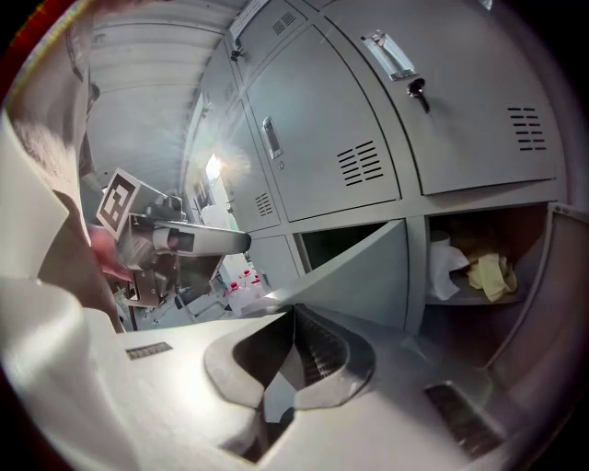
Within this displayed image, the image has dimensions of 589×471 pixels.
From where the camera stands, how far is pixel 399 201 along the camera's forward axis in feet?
0.670

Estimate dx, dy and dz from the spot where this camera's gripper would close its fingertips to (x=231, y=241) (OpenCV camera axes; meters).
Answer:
(-0.061, -0.048, 0.037)

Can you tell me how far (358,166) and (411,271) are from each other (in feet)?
0.755

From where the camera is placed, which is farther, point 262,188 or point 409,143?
point 262,188

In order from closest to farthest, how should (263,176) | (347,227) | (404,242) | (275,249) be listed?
(404,242) → (347,227) → (263,176) → (275,249)

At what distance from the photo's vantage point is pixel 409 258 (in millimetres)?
219

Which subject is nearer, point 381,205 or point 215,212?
point 381,205

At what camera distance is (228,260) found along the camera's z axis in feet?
4.989

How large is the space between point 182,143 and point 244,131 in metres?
2.595

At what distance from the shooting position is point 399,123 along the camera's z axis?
151 millimetres

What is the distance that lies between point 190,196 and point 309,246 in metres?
3.737

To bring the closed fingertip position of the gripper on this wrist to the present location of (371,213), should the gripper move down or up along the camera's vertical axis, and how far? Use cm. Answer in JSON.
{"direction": "up", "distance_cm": 9.8}

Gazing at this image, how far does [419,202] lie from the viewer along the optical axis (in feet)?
0.591

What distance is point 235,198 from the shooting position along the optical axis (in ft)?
1.871

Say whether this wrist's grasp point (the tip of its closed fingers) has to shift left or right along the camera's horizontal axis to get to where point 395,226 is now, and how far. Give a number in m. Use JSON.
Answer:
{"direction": "right", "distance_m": 0.164}

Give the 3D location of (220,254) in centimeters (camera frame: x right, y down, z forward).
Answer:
(-8.0, 1.9, 14.0)

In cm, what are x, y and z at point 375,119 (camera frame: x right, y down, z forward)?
(13.8, -20.0, 17.3)

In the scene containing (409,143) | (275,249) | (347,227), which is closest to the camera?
(409,143)

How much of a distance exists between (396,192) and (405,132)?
0.101 metres

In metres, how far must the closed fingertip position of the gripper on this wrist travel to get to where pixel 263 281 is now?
0.620

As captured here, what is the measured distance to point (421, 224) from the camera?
19.3cm

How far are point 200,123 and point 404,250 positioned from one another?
2589mm

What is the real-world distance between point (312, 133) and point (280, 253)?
375mm

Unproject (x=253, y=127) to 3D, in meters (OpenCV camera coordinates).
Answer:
(-0.126, -0.337, 0.352)

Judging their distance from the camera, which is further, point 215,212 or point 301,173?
point 215,212

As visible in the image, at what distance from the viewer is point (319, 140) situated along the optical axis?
25.5cm

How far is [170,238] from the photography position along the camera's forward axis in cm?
11.9
